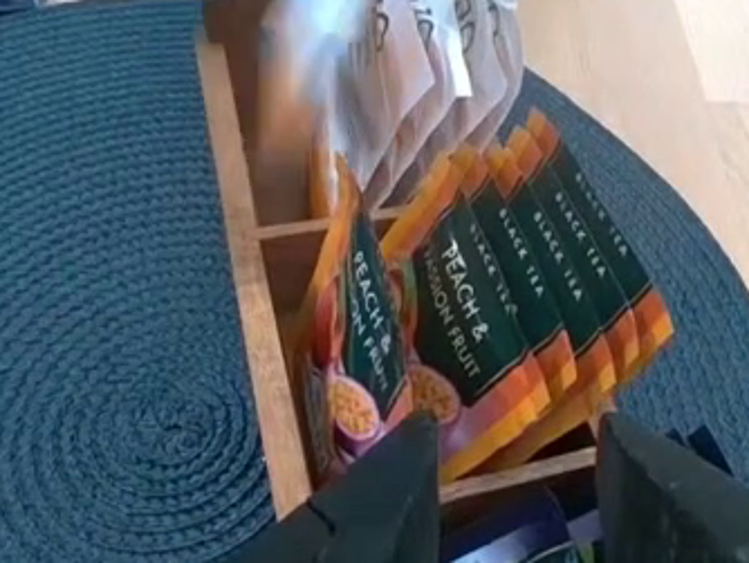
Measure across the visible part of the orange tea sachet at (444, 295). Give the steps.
Real size ≈ 6.3 cm
Edge pixels: (410, 202), (499, 446)
Apparent size = √((499 - 410)² + (446 - 202)²) = 260 px
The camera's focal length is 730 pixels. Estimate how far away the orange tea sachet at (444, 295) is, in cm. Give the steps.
Depth = focal length · real size / apparent size = 730 · 6.3 / 260 = 17.7 cm
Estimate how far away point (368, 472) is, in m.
0.083
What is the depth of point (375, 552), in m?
0.065
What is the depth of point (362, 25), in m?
0.186
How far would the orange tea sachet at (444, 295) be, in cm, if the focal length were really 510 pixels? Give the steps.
Depth = focal length · real size / apparent size = 510 · 6.3 / 260 = 12.4 cm
